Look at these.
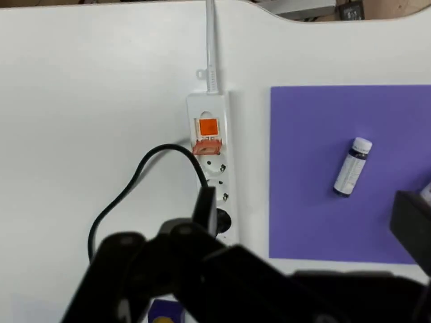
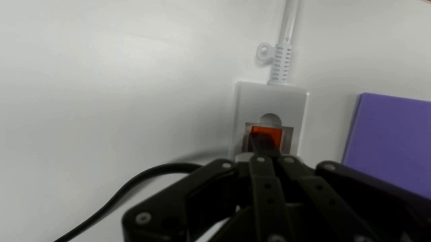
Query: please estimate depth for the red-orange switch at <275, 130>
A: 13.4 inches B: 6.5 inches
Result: B
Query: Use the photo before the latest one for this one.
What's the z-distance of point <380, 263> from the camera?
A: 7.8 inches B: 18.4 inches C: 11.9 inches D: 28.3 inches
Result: B
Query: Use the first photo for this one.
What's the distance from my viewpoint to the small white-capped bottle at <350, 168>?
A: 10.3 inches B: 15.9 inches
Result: B
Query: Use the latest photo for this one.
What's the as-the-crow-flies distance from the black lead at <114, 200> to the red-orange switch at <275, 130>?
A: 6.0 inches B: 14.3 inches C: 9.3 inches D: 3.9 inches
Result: A
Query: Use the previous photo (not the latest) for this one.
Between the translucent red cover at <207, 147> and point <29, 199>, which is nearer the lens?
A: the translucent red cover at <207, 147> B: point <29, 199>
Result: A
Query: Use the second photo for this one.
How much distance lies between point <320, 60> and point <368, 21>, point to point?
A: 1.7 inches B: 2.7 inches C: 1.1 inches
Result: A
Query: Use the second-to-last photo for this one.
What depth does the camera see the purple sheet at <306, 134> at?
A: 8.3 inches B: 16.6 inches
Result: B
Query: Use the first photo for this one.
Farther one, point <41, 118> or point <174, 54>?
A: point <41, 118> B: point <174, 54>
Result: A
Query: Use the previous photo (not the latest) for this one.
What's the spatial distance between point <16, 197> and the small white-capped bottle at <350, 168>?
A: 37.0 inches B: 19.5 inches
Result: B
